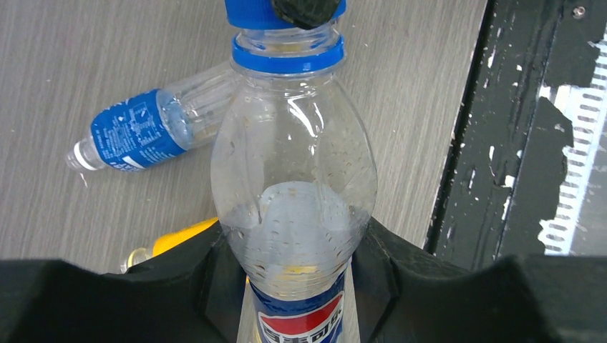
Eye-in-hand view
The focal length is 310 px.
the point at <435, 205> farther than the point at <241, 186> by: 23 cm.
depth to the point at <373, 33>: 32 cm.
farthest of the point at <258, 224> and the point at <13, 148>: The point at <13, 148>.
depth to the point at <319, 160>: 8 cm.
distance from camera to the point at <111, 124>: 28 cm.
